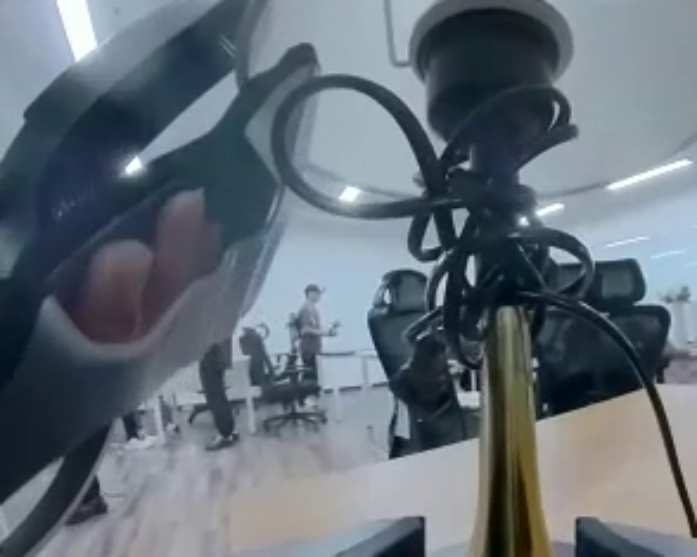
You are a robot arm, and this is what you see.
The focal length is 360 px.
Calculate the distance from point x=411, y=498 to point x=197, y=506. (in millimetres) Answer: 2357 millimetres.
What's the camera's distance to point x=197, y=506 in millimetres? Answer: 2043 millimetres.
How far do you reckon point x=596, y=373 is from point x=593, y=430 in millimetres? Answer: 893 millimetres.
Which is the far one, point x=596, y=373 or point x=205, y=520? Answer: Point x=205, y=520.
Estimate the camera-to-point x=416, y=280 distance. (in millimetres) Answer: 1341 millimetres.
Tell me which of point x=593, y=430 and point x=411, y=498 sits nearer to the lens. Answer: Point x=411, y=498.
